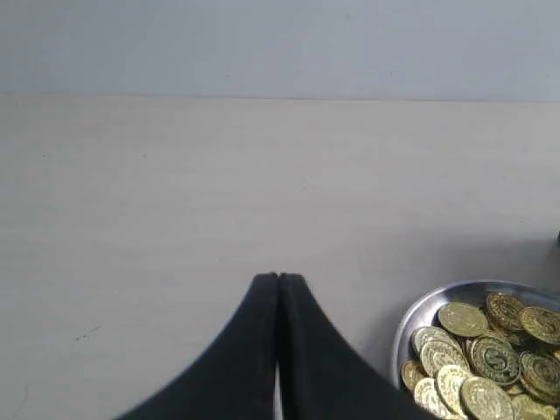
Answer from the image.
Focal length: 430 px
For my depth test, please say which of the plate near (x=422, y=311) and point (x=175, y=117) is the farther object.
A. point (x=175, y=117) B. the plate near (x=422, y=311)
A
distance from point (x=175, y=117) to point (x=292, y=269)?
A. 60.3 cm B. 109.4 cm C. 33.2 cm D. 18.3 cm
C
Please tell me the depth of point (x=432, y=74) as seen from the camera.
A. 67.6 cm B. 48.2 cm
A
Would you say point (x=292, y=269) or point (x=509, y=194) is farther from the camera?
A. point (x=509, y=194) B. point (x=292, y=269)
A
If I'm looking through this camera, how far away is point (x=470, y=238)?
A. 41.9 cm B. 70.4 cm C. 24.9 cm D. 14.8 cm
A
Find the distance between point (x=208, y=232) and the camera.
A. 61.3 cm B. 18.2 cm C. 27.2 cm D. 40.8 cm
D
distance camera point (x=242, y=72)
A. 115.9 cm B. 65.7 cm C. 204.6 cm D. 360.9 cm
B
